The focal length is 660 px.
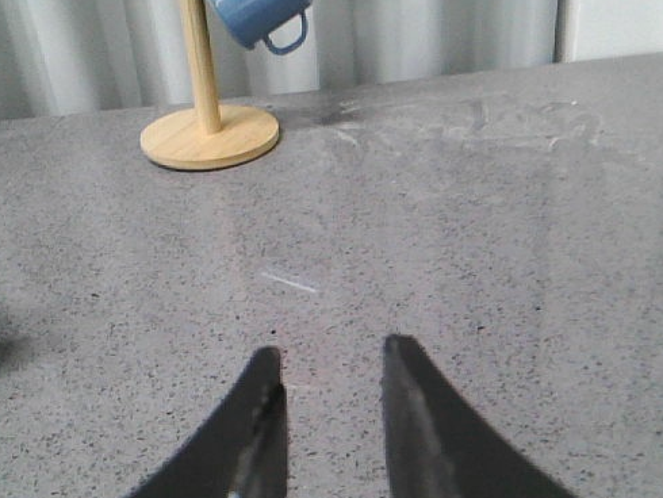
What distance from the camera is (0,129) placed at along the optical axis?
27.62 inches

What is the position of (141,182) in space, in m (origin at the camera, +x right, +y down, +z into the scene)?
(-0.158, -0.056, 0.552)

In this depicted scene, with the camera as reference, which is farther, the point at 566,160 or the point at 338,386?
the point at 566,160

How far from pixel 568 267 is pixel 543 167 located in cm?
13.9

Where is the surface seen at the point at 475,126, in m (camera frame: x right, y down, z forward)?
(0.130, -0.111, 0.593)

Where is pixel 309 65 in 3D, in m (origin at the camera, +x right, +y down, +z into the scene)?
(-0.025, -0.204, 0.728)

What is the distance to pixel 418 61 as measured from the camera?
0.735m

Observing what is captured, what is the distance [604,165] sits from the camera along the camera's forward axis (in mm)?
502

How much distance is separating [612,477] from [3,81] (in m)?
0.706

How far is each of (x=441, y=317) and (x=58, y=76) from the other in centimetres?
54.9

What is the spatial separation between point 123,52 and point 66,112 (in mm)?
99

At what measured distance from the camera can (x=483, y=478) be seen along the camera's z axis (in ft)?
0.242

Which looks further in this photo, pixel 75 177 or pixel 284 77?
pixel 284 77

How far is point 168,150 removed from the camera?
1.862 feet

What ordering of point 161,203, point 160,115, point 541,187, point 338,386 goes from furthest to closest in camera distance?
point 160,115 → point 161,203 → point 541,187 → point 338,386

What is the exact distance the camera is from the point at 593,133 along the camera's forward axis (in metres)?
0.556

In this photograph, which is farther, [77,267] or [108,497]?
[77,267]

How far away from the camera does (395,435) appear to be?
8.4cm

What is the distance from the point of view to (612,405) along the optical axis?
0.984 ft

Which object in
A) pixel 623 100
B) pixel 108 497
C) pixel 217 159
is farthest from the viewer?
pixel 623 100

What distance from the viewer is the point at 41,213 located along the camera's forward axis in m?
0.518

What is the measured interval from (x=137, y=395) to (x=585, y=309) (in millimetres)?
236

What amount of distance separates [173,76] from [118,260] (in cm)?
34.3
